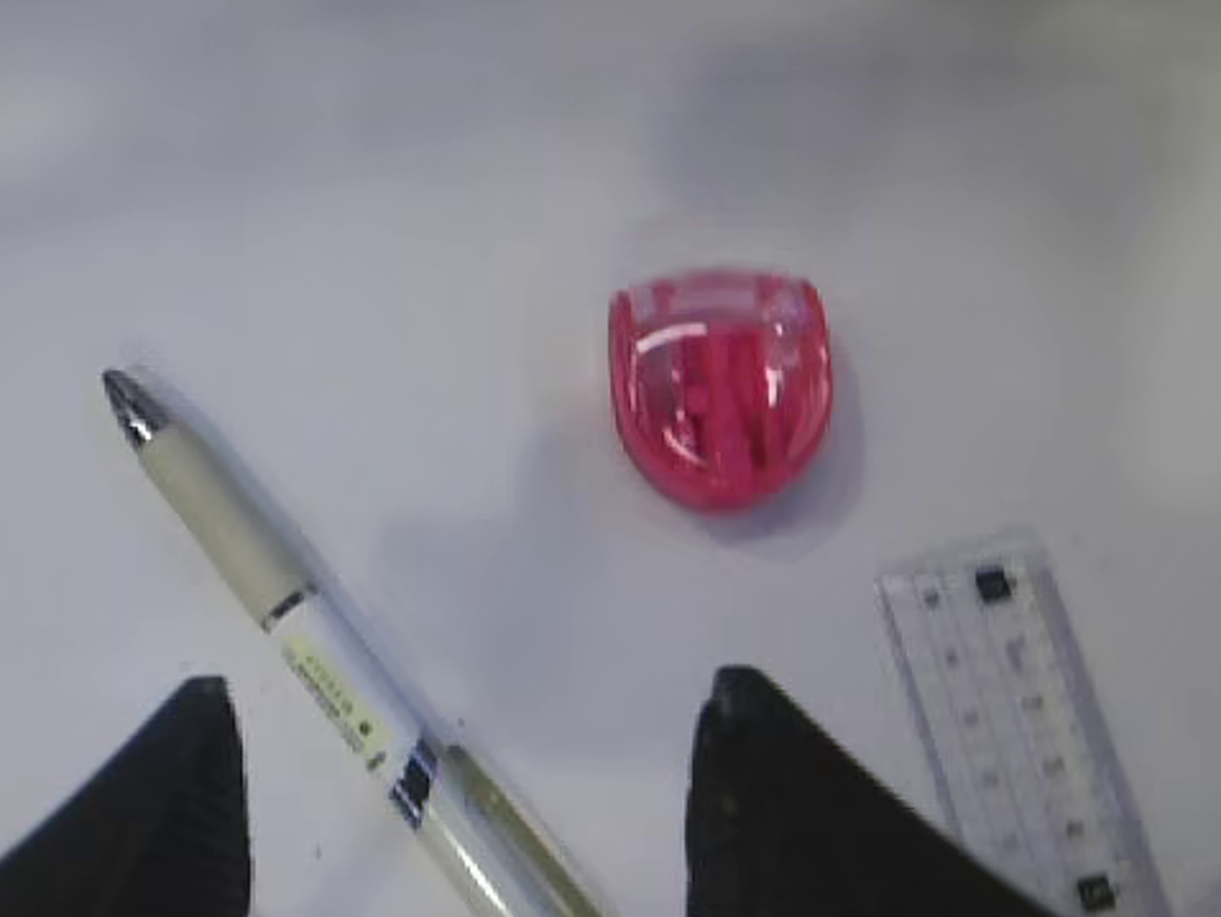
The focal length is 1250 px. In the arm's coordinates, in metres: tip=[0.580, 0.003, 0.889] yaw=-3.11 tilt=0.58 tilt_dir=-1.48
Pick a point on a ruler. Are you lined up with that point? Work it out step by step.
Ruler: pixel (1030, 775)
Going straight down, the gripper lands at: (470, 673)
Gap right in the image ≈ 0.095 m
Gap up in the image ≈ -0.018 m
Image right, in the arm's axes = (cos(yaw), sin(yaw)) = (cos(-3.11), sin(-3.11)) = (-1.000, -0.032)
Image up, in the arm's axes = (-sin(yaw), cos(yaw)) = (0.032, -1.000)
Move = gap right × image right + gap up × image up = 0.095 × (-1.000, -0.032) + (-0.018) × (0.032, -1.000) = (-0.096, 0.015) m
Goal = tip + move = (0.580, 0.003) + (-0.096, 0.015) = (0.484, 0.018) m
Length of the move = √((-0.096)² + 0.015²) = 0.097 m
Lined up (within 0.02 m)? 0.097 ≥ 0.02, so no
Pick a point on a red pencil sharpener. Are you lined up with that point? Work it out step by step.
Red pencil sharpener: pixel (724, 371)
Going straight down, the gripper lands at: (470, 673)
Gap right in the image ≈ 0.045 m
Gap up in the image ≈ 0.051 m
Image right, in the arm's axes = (cos(yaw), sin(yaw)) = (cos(-3.11), sin(-3.11)) = (-1.000, -0.032)
Image up, in the arm's axes = (-sin(yaw), cos(yaw)) = (0.032, -1.000)
Move = gap right × image right + gap up × image up = 0.045 × (-1.000, -0.032) + 0.051 × (0.032, -1.000) = (-0.043, -0.052) m
Goal = tip + move = (0.580, 0.003) + (-0.043, -0.052) = (0.537, -0.049) m
Length of the move = √((-0.043)² + (-0.052)²) = 0.067 m
Lined up (within 0.02 m)? 0.067 ≥ 0.02, so no
